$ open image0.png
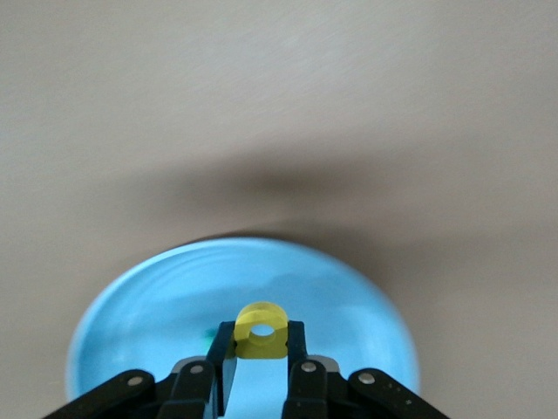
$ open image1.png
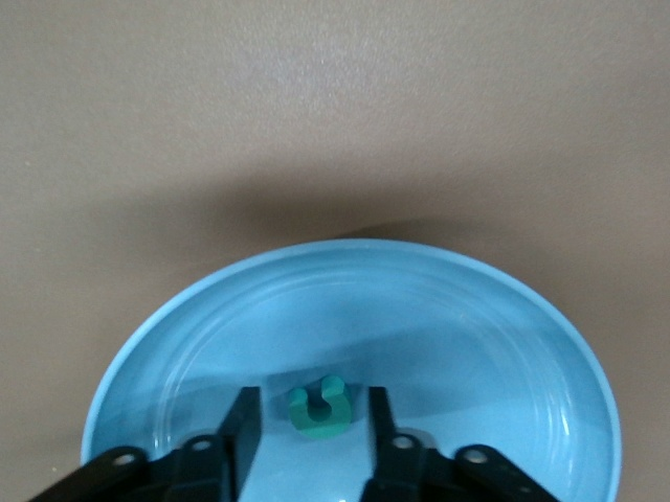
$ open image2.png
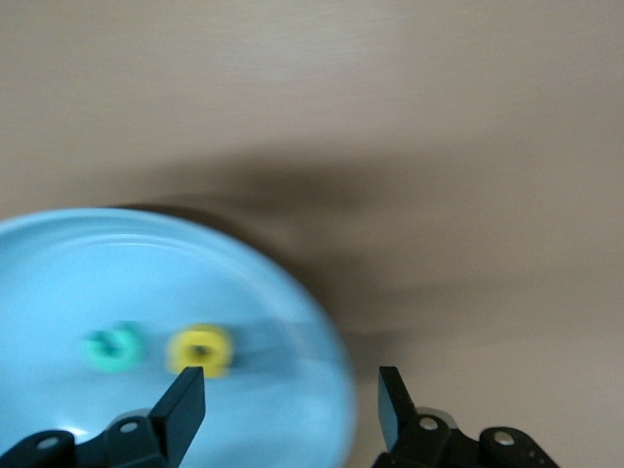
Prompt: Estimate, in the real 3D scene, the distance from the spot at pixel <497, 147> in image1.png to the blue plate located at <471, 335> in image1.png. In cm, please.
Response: 7.0 centimetres

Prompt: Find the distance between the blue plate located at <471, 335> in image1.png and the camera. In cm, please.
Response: 15.5 centimetres

